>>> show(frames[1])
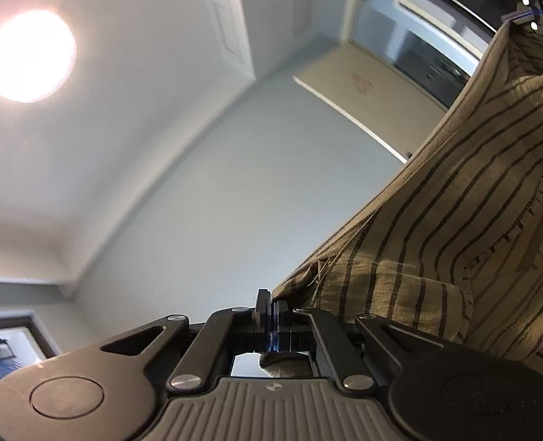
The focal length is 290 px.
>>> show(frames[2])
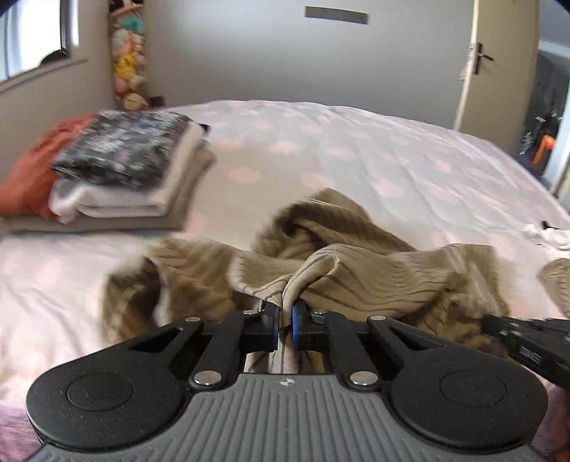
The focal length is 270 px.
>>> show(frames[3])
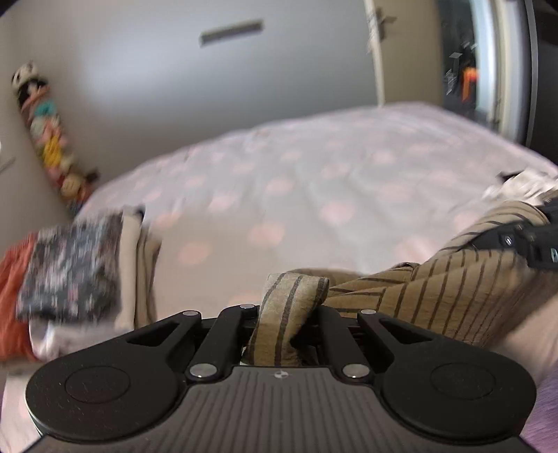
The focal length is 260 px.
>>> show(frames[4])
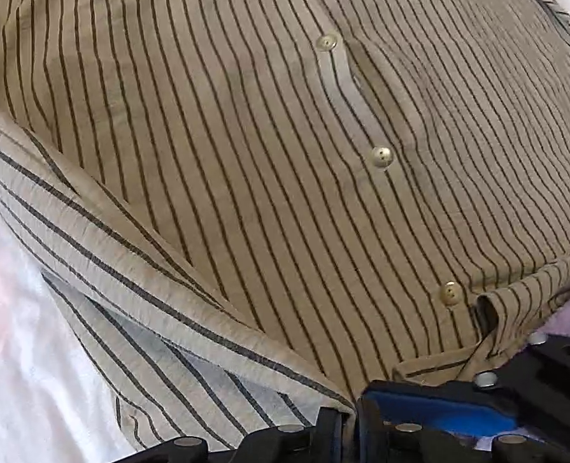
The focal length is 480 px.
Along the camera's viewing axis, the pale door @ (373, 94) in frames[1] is 6.6 feet out.
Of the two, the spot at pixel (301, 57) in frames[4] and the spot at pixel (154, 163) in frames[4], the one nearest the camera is the spot at pixel (154, 163) in frames[4].
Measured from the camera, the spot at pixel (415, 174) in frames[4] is 1.0 feet away.
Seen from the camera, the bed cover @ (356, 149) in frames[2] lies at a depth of 2.1 feet.
